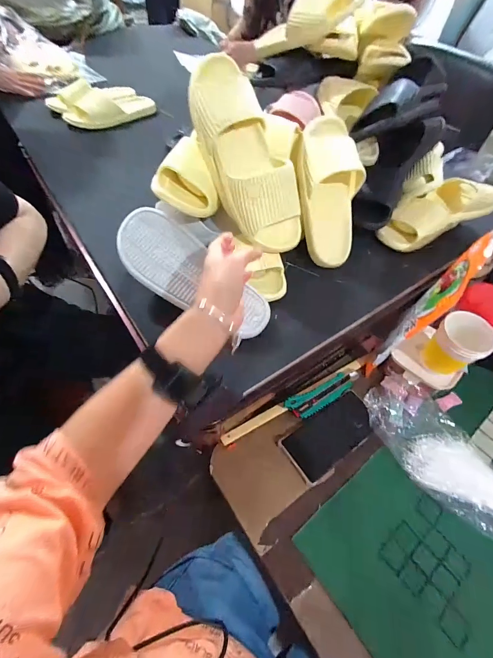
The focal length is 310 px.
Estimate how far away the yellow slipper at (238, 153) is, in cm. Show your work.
Edges: (209, 54), (282, 252)
Real size across the view ≈ 33.0 cm
Apparent size = √((282 − 209)² + (252 − 54)²) = 211 px
Distance = focal length × real size / apparent size = 310 × 33.0 / 211 = 48.5 cm
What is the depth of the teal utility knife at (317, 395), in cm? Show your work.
Edges: (285, 408), (358, 371)
Real size across the view ≈ 14.0 cm
Apparent size = √((358 − 285)² + (408 − 371)²) = 82 px
Distance = focal length × real size / apparent size = 310 × 14.0 / 82 = 52.9 cm
